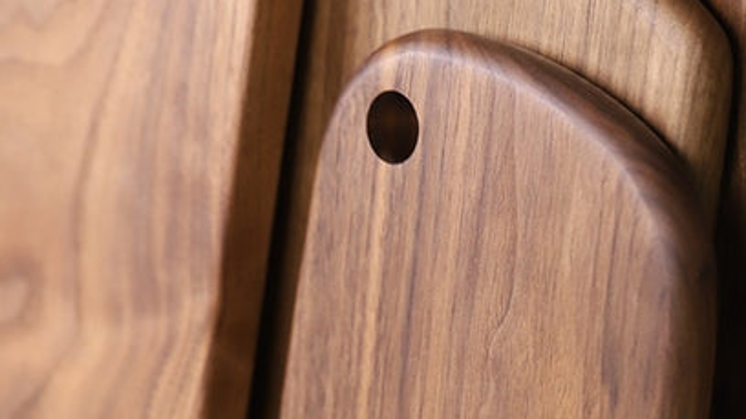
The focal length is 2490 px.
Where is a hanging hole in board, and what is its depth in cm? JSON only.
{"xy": [392, 127], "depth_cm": 80.6}
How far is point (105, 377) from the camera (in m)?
0.900
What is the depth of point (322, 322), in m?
0.826
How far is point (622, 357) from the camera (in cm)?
74.0
